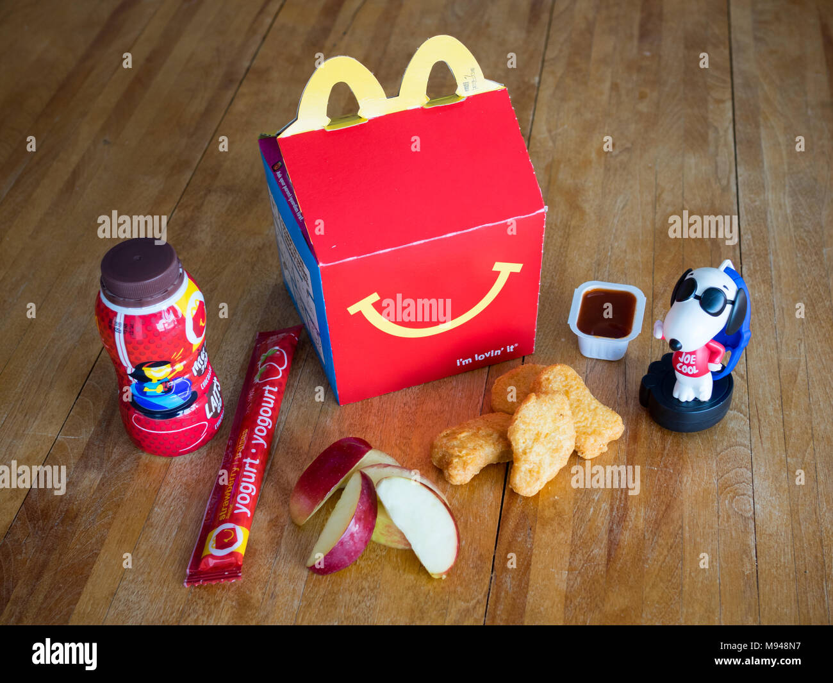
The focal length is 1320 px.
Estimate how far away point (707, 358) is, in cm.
64.4
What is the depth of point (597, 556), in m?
0.628
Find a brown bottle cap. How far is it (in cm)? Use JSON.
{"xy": [140, 272], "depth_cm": 59.7}
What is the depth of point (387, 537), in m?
0.626
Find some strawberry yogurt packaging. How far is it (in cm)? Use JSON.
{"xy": [242, 463], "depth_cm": 65.1}
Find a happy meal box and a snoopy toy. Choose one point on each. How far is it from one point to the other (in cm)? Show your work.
Happy meal box: at (407, 226), depth ≈ 63.9 cm
Snoopy toy: at (698, 349), depth ≈ 64.0 cm
Offset across the image ≈ 15.3 cm
Depth offset = 64.0 − 63.9 = 0.1 cm
Distance = √(offset across the image² + depth offset²) = √(15.3² + 0.1²) = 15.3 cm
